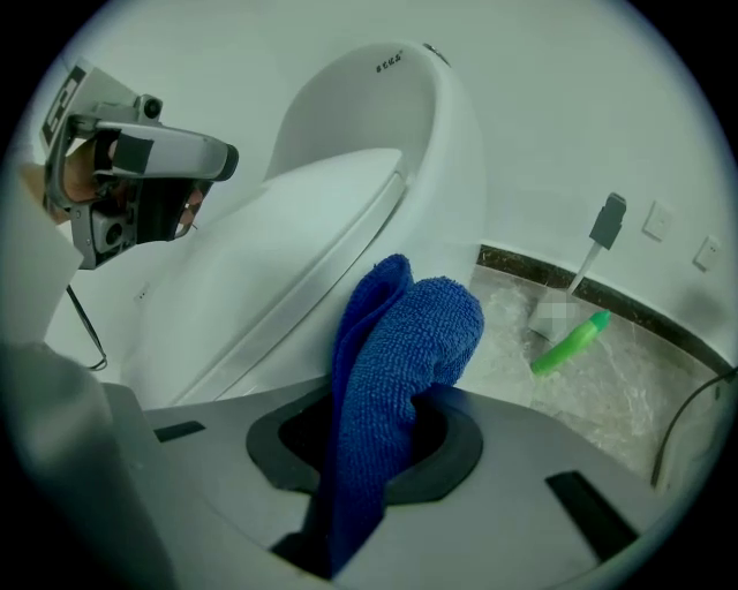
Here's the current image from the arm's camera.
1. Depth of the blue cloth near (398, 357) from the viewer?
I'd say 66 millimeters.
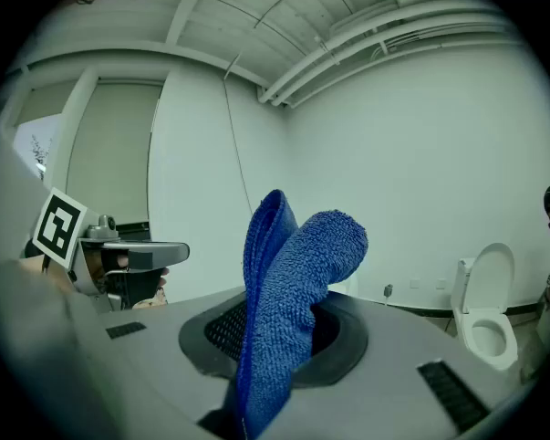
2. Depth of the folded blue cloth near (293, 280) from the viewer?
I'd say 60 millimeters.
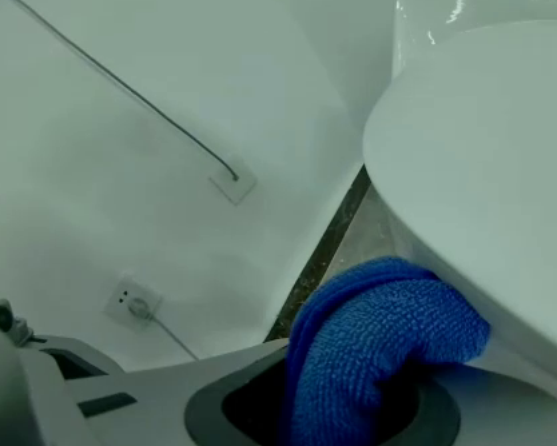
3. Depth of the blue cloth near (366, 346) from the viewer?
I'd say 53 millimeters.
